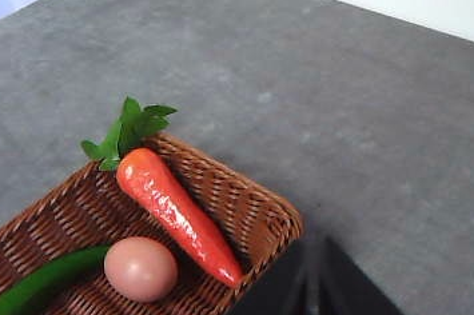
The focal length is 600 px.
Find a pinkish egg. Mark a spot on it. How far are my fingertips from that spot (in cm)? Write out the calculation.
Where the fingertips would meet: pixel (314, 256), depth ≈ 12.3 cm
Pinkish egg: pixel (140, 267), depth ≈ 43.3 cm
Ahead = object depth - fingertip depth = 43.3 - 12.3 = 31.0 cm
Right of the fingertips ≈ -12.2 cm
Down from the fingertips ≈ 8.2 cm
Straight-line distance = √(ahead² + right² + down²) = √(31.0² + (-12.2)² + 8.2²) = 34.3 cm
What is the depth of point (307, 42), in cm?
73.4
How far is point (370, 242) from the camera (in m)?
0.49
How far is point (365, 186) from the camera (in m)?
0.54
